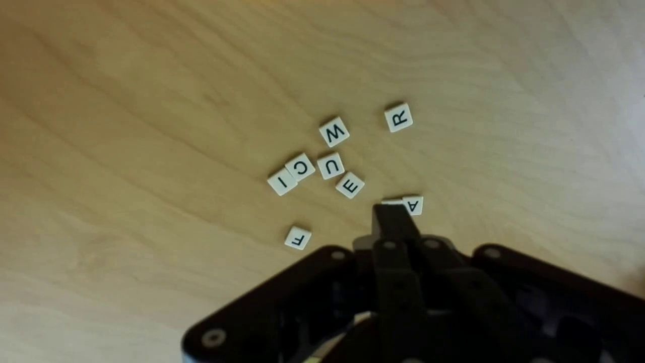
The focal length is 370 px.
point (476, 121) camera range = 30.5cm.
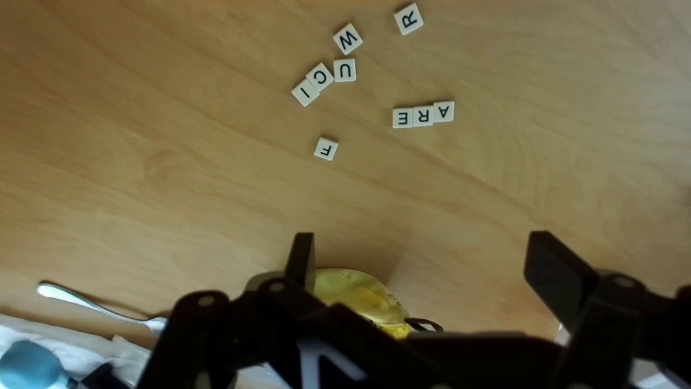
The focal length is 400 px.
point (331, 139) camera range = 38.1cm.
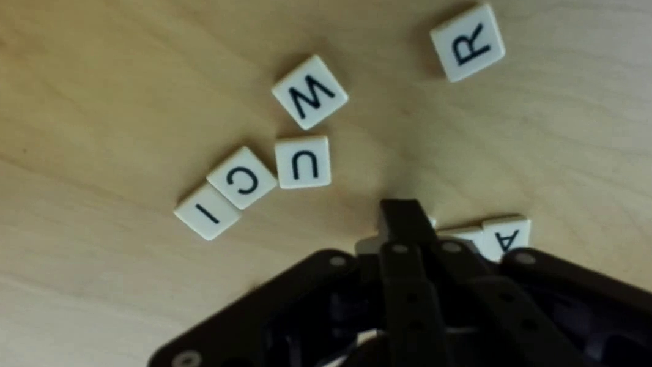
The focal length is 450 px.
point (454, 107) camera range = 15.4cm.
